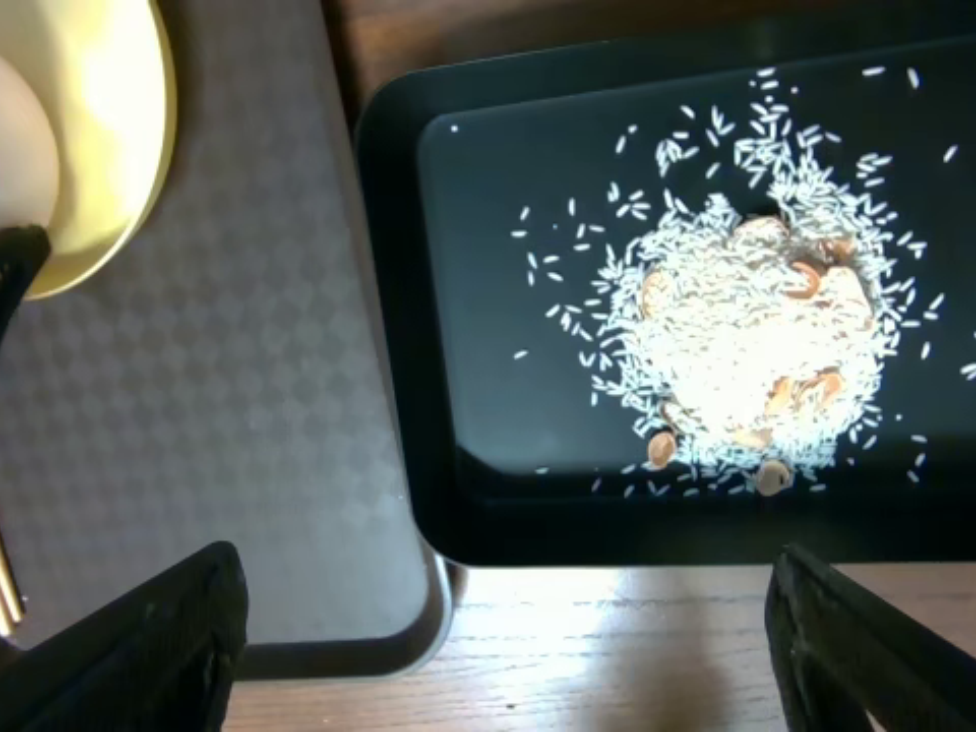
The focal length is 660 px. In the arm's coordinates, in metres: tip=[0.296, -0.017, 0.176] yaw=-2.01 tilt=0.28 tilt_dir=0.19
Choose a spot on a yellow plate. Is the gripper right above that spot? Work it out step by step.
Yellow plate: at (86, 47)
Where the gripper would land: (574, 356)
Error right in the image ≈ -0.207 m
Error up in the image ≈ 0.126 m
Image right, in the arm's axes = (cos(yaw), sin(yaw)) = (cos(-2.01), sin(-2.01)) = (-0.425, -0.905)
Image up, in the arm's axes = (-sin(yaw), cos(yaw)) = (0.905, -0.425)
Move = error right × image right + error up × image up = -0.207 × (-0.425, -0.905) + 0.126 × (0.905, -0.425) = (0.202, 0.134) m
Target = tip + move = (0.296, -0.017) + (0.202, 0.134) = (0.498, 0.117) m
Distance to move = √(0.202² + 0.134²) = 0.242 m
Lined up (within 0.02 m)? 0.242 ≥ 0.02, so no
